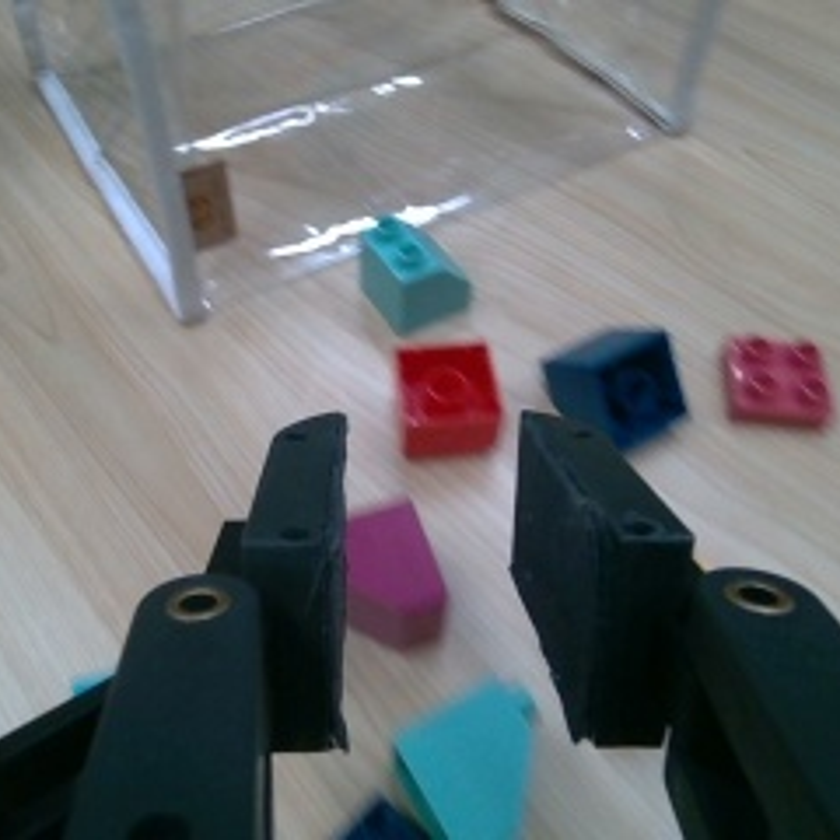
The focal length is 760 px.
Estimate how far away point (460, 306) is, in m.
0.29
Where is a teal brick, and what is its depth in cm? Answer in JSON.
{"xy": [414, 288], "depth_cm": 27.1}
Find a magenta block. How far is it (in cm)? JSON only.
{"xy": [397, 586], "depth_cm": 20.1}
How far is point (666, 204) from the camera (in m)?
0.32
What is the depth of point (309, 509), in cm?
8.1
